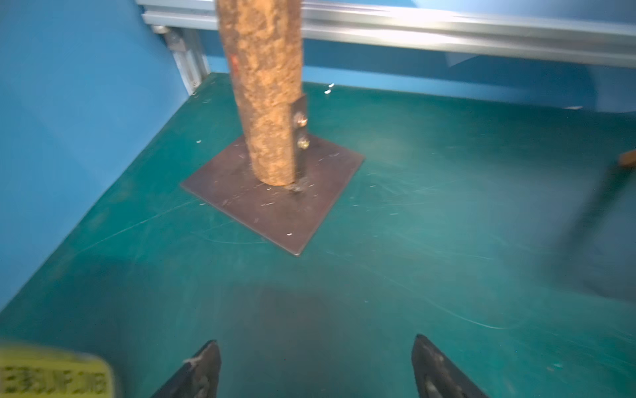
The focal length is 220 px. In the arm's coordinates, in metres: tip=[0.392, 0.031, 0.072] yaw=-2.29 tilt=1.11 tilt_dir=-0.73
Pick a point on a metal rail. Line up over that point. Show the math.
Metal rail: at (570, 43)
Spot straight below the gripper: (311, 357)
Offset right in the image: about 0.278 m
Offset up in the image: about 0.267 m
Image right, in the arm's axes = (cos(yaw), sin(yaw)) = (cos(-2.29), sin(-2.29)) = (-0.659, -0.752)
Image up, in the arm's axes = (-sin(yaw), cos(yaw)) = (0.752, -0.659)
Move = offset right * image right + offset up * image up = 0.278 * (-0.659, -0.752) + 0.267 * (0.752, -0.659) = (0.018, -0.385) m
Goal = tip + move = (0.392, 0.031) + (0.018, -0.385) = (0.410, -0.354) m
Distance to move = sqrt(0.018^2 + (-0.385)^2) = 0.385 m
Lined up already (within 0.02 m)? 0.385 >= 0.02, so no
